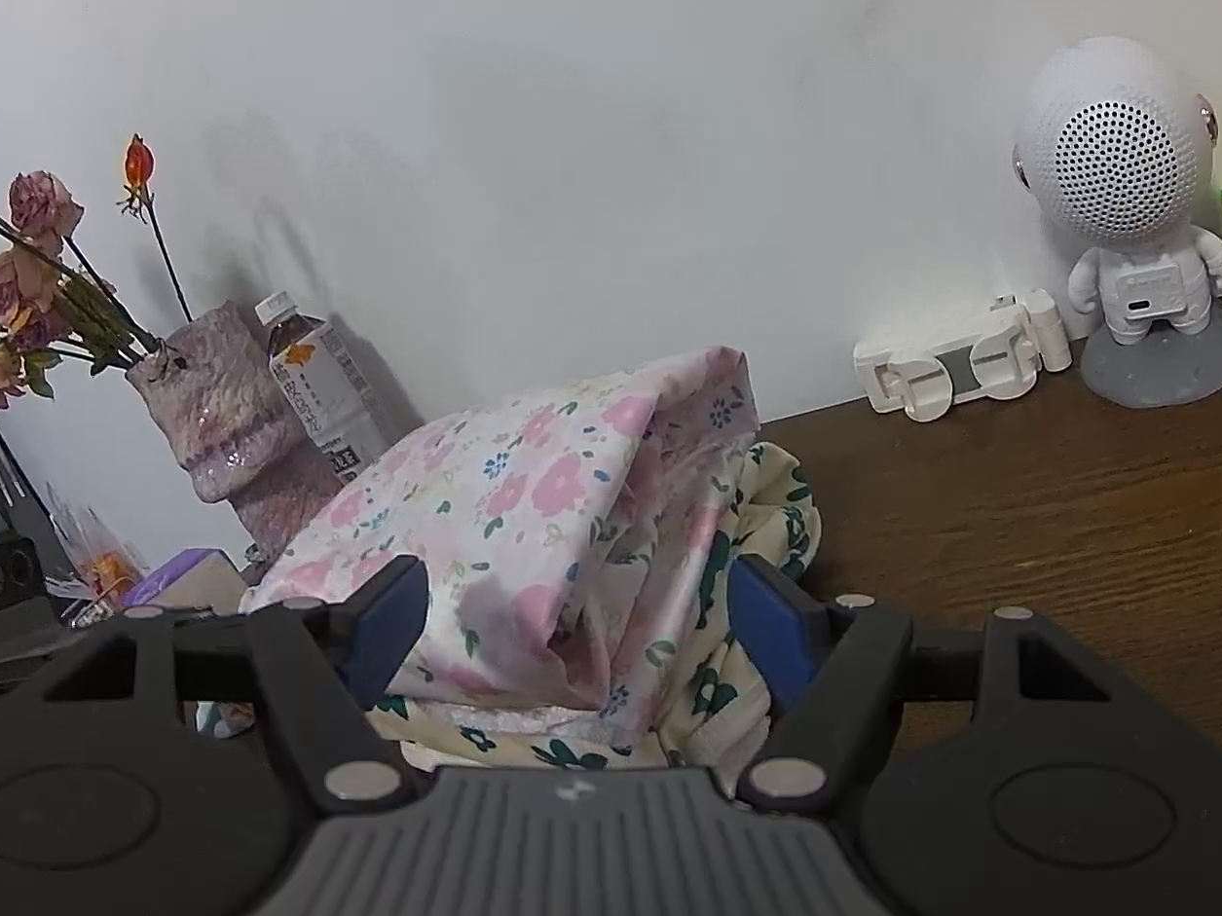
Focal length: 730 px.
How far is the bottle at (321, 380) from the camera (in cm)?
56.7
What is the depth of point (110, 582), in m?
1.751
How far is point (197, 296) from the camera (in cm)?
70.3
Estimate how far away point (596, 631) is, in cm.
16.3
